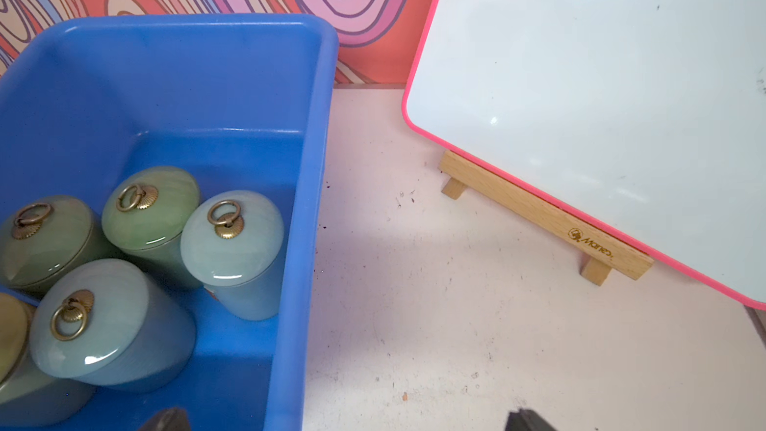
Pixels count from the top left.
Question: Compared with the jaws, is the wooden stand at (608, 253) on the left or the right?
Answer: right

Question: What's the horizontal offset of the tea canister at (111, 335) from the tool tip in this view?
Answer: left 0.163 m

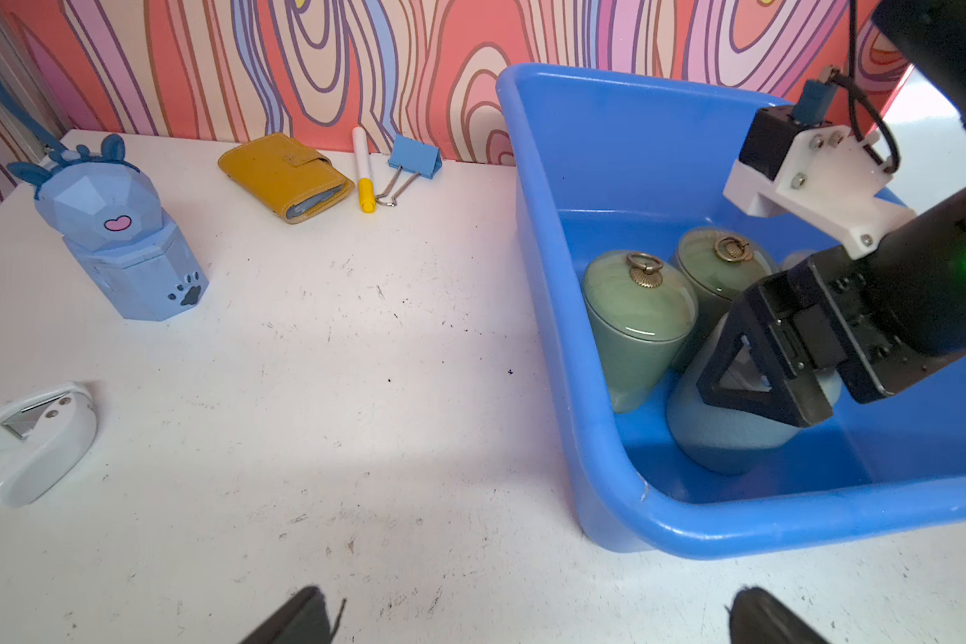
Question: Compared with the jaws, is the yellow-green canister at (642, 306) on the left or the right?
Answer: right

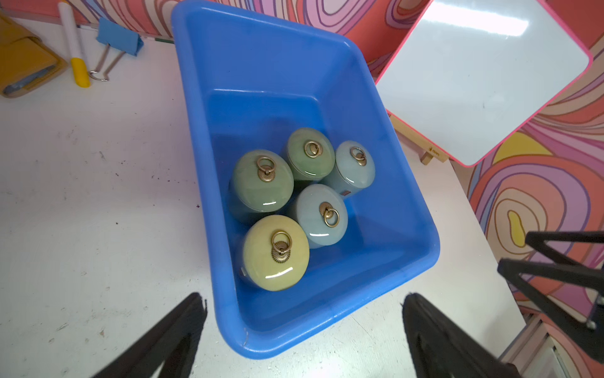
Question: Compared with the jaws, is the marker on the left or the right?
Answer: left

